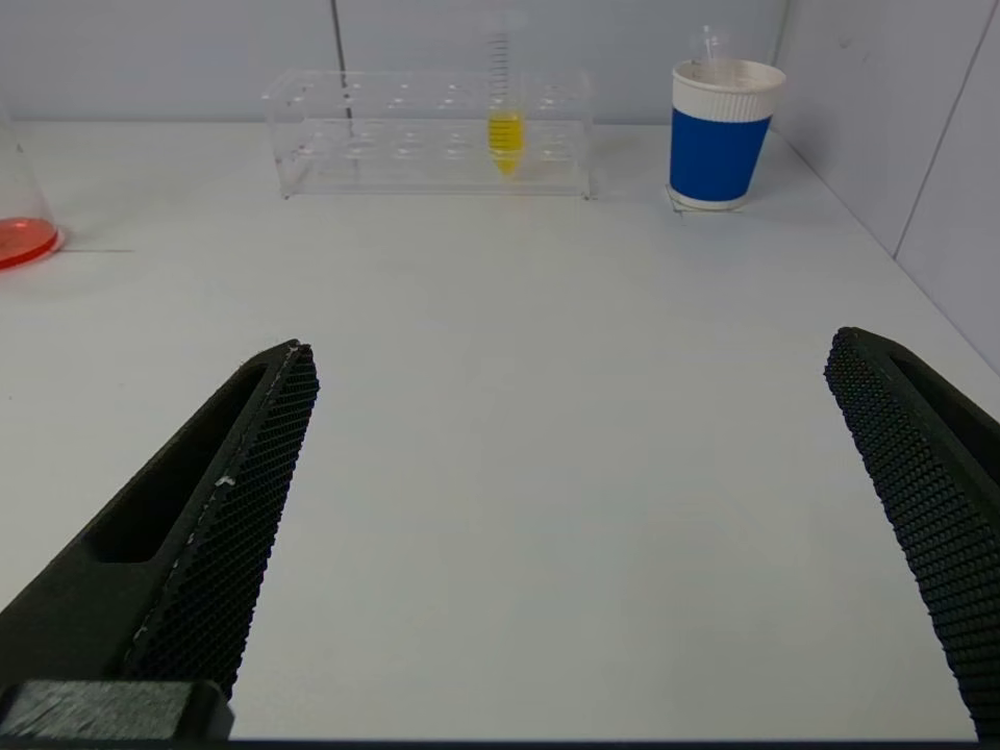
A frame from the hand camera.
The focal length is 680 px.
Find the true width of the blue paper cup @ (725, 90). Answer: ~6.2cm
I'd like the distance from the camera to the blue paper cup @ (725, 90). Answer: ~44.1cm
